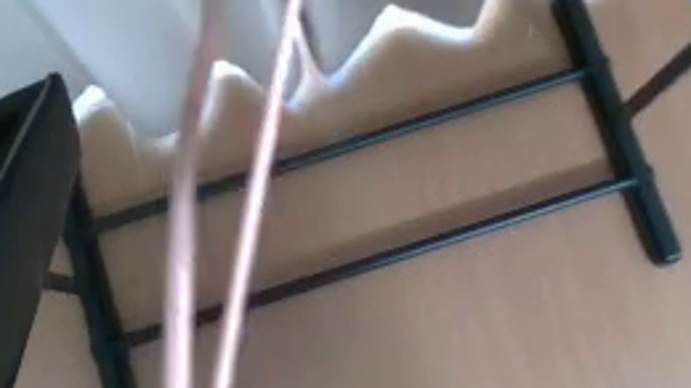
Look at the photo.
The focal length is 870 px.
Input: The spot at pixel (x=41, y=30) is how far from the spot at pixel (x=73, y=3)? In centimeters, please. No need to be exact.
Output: 14 centimeters
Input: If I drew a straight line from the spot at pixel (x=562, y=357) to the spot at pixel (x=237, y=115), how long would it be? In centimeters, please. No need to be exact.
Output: 56 centimeters
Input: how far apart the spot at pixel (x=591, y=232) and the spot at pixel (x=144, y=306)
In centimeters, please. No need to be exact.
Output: 62 centimeters
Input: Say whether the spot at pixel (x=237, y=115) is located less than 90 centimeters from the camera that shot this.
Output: no
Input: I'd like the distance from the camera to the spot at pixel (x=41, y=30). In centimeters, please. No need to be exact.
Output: 93 centimeters
